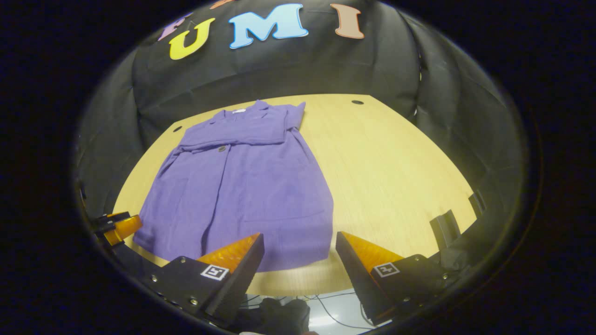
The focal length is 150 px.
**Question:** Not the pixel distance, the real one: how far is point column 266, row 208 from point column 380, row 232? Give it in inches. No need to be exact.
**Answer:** 7 inches.

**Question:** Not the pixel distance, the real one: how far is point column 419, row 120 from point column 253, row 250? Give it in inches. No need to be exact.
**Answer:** 35 inches.

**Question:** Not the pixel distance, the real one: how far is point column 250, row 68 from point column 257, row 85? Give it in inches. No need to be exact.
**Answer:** 4 inches.

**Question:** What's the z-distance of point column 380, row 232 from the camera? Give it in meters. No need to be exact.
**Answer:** 0.17 meters.

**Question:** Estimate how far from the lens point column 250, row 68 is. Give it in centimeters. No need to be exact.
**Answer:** 48 centimeters.

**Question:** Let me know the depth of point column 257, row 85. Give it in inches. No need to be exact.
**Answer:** 22 inches.

